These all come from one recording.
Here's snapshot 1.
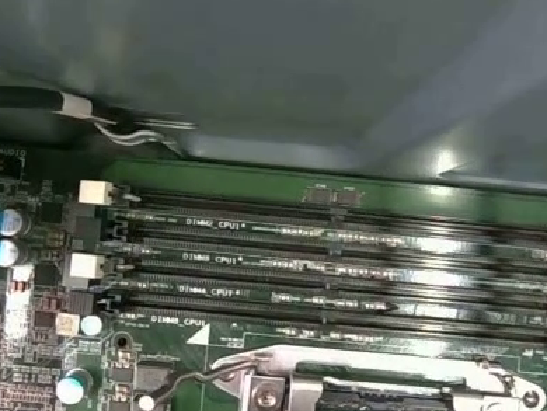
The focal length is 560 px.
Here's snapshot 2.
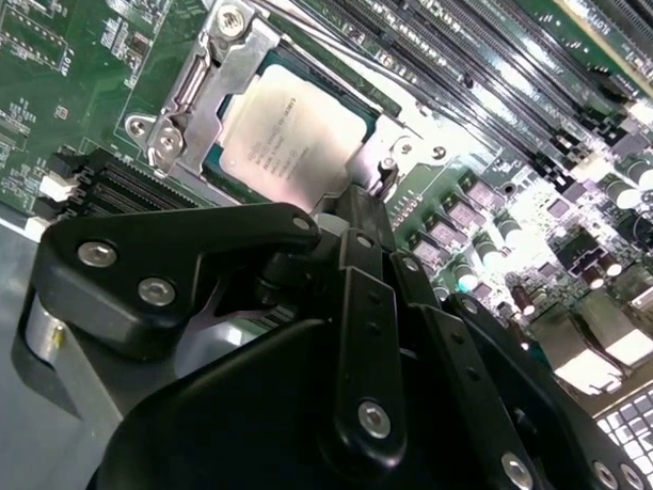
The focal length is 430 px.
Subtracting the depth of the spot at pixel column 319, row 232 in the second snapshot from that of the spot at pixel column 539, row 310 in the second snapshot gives 0.076 m.
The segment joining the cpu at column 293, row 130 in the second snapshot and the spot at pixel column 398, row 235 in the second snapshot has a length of 0.061 m.
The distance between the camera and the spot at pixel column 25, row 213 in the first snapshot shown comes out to 0.163 m.
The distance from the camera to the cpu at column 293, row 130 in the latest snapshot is 0.142 m.
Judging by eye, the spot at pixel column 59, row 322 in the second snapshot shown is 0.072 m from the camera.
